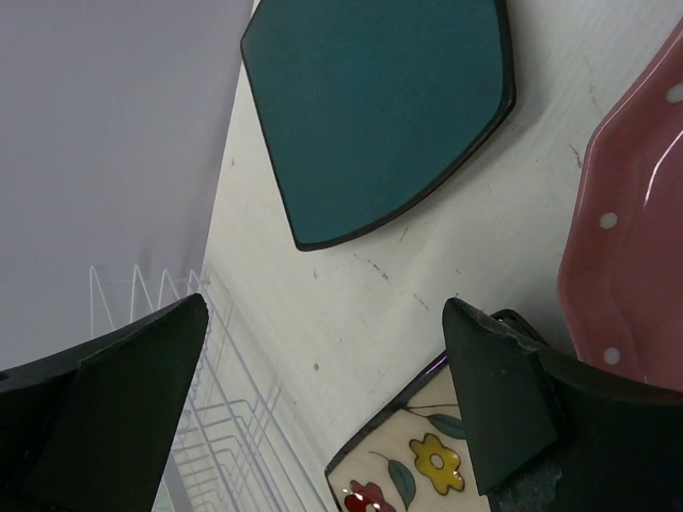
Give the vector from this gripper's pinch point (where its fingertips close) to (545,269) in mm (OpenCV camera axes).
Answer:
(93, -14, 27)

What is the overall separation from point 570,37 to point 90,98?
13.21 inches

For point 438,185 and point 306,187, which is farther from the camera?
point 306,187

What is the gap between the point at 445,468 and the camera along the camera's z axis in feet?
0.726

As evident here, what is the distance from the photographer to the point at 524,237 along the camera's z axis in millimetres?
182

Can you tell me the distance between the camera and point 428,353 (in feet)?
0.768

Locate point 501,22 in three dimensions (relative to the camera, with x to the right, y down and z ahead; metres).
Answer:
(0.062, -0.093, 0.160)

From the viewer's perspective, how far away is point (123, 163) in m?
0.376

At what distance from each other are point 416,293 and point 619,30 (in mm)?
145

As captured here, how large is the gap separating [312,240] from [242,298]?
17.7cm

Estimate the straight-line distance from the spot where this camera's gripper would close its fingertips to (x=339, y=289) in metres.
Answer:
0.142

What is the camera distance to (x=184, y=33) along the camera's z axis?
12.95 inches

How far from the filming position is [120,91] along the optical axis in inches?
13.16

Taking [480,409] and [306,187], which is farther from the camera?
[306,187]

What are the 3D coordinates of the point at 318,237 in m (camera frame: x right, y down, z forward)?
(-0.015, -0.016, 0.263)

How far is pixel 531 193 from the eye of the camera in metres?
0.177

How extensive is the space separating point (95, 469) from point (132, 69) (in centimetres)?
33.5

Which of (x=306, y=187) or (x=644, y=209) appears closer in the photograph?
(x=644, y=209)

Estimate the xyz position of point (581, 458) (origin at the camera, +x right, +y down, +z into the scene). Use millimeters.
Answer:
(40, 32, 68)

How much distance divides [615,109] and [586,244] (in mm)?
44

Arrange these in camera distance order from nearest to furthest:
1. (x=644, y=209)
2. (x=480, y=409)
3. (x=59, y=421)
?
(x=59, y=421)
(x=480, y=409)
(x=644, y=209)

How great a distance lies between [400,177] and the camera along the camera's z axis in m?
0.211

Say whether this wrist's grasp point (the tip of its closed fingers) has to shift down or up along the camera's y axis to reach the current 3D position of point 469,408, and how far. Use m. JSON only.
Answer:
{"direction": "down", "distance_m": 0.027}

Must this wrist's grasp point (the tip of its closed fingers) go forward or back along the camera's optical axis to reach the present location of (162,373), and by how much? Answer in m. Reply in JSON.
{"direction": "back", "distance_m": 0.036}

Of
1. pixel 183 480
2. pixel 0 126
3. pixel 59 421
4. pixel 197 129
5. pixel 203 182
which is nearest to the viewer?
pixel 59 421

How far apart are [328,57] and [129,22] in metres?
0.169

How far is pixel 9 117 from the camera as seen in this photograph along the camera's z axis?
0.308 meters
